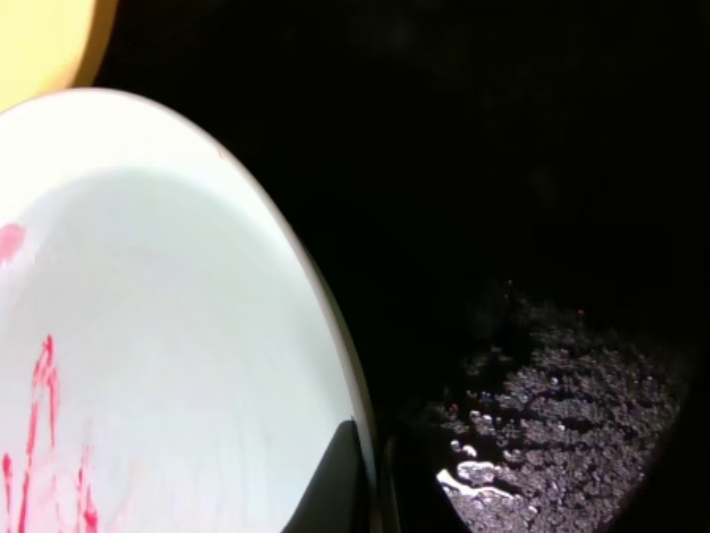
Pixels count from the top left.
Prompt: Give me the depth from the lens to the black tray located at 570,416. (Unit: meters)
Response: 0.129 m

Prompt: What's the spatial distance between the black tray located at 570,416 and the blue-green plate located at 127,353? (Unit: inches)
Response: 4.5 in

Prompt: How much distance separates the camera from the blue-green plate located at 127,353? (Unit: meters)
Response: 0.134 m

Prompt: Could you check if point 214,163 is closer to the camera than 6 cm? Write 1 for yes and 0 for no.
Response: 0

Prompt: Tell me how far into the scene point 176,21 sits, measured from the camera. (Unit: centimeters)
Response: 15.7 cm

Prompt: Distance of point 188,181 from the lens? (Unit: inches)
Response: 4.9 in

